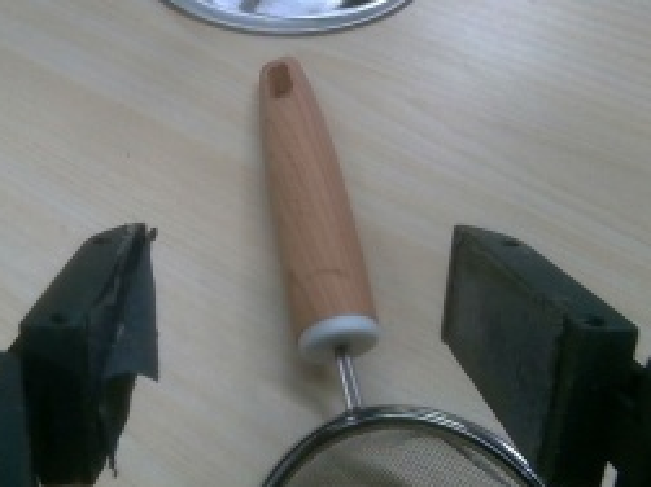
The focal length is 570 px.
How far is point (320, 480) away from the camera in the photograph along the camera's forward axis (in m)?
0.139

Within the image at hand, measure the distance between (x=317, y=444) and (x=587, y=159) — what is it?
14.4cm

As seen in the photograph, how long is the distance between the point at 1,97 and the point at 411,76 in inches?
6.35

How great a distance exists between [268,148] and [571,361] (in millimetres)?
127

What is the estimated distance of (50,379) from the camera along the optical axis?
63 millimetres

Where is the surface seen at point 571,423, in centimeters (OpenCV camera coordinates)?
(3.0, 2.2, 7.6)

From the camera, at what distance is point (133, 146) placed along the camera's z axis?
0.194 metres

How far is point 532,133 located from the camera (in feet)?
0.722

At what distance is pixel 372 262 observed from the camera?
18.0cm

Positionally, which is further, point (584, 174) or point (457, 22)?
point (457, 22)

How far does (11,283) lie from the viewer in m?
0.159

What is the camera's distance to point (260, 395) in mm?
152

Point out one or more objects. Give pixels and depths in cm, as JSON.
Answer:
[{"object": "wooden handle", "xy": [317, 218], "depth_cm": 15.7}]

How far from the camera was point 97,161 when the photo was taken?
0.188 meters

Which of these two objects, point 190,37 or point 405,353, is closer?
point 405,353

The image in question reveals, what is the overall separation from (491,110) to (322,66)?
67mm

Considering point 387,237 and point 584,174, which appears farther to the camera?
point 584,174

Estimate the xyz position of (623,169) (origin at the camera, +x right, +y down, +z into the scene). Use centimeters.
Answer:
(10.5, -2.7, 21.5)
